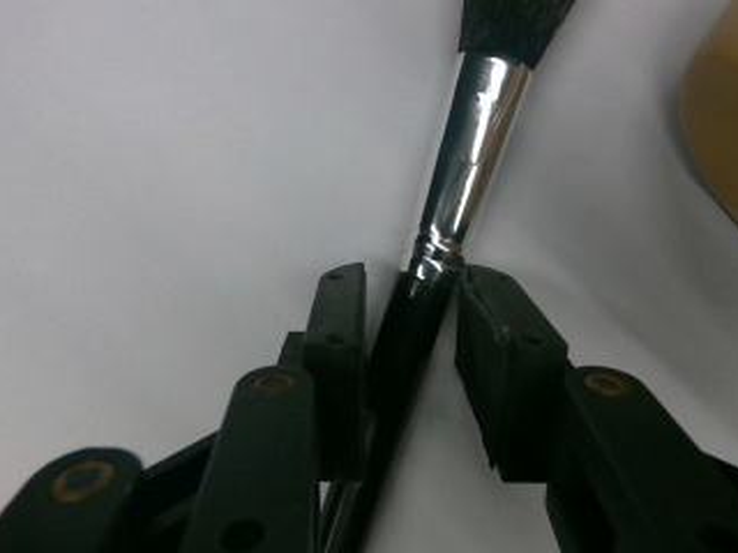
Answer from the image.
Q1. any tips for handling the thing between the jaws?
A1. Grip the brush by its handle and avoid squashing the bristles.

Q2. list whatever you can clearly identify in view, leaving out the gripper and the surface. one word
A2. Brush

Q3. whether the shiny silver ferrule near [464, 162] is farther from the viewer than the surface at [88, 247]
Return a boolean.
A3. false

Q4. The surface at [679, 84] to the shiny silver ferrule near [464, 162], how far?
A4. 2.2 inches

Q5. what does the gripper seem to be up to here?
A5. It looks to be picking up or setting down a brush, with its jaws around the black handle.

